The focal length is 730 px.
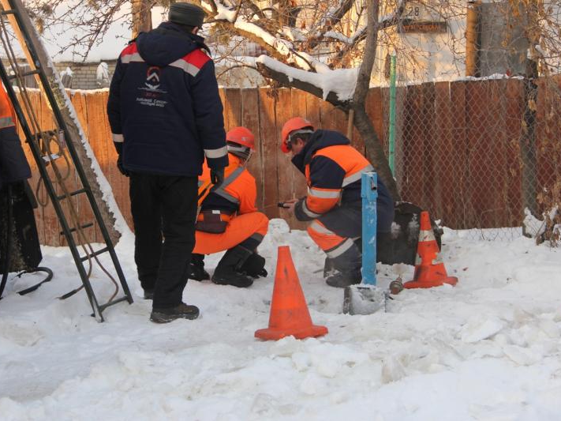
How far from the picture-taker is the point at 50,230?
9.17m

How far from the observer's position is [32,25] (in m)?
7.50

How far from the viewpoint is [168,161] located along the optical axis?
482 centimetres

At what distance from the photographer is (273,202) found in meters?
9.05

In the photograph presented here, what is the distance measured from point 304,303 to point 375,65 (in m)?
8.76

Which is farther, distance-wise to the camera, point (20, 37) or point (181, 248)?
point (20, 37)

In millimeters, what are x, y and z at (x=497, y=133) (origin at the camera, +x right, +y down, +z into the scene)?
(2591, -914, 8777)

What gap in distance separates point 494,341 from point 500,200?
17.3 ft

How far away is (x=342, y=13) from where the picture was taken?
30.7ft

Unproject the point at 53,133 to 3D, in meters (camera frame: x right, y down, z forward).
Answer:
(-1.62, -0.54, 5.17)

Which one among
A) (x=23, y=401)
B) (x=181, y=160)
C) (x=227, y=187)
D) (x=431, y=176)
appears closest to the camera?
(x=23, y=401)

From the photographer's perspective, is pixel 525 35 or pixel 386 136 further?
pixel 386 136

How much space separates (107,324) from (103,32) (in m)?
5.80

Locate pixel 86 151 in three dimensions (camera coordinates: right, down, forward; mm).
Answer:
(-2034, -620, 7619)

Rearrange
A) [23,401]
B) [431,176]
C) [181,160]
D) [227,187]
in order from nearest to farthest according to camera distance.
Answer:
[23,401] < [181,160] < [227,187] < [431,176]

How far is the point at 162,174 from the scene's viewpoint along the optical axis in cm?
483

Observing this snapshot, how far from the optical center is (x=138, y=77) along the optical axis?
4.87m

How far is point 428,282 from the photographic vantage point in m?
6.27

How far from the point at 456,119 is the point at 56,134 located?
5237mm

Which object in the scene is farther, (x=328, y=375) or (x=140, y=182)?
(x=140, y=182)

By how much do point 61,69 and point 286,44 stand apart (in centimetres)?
1524

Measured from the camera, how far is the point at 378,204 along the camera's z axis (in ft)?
21.6

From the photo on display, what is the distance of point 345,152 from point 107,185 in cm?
277
